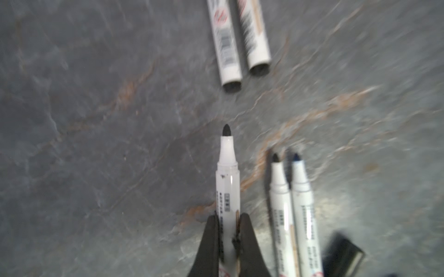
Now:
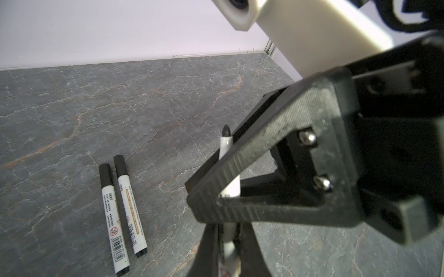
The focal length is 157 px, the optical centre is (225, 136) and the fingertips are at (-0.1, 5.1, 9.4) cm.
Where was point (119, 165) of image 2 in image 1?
out of view
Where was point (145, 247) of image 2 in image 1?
[269, 61]
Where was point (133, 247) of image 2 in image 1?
[248, 56]
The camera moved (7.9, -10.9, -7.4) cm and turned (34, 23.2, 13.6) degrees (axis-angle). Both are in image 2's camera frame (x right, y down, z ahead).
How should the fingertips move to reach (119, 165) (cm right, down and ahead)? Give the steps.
In image 1: out of view, so can't triangulate
Depth by eye ~ 23.4 cm
Right of the camera ~ -15.8 cm
Down from the camera ~ 4.1 cm
From the fingertips = (right, down, depth) - fingertips = (-15.8, 4.1, 23.4) - (-0.1, 5.1, 9.4) = (-15.7, -1.0, 14.0) cm
Would the fingertips close on that exact spot? no
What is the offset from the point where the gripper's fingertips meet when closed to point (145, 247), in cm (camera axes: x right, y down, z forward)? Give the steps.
In image 1: (269, 61)
Lens distortion: small, but non-square pixels can throw off triangulation
Depth by eye ~ 19.3 cm
Right of the camera ~ -9.8 cm
Down from the camera ~ 12.9 cm
From the fingertips = (right, down, depth) - fingertips = (-9.8, 12.9, 19.3) - (-0.1, 5.1, 9.4) = (-9.7, 7.8, 9.9) cm
Would the fingertips close on that exact spot? no
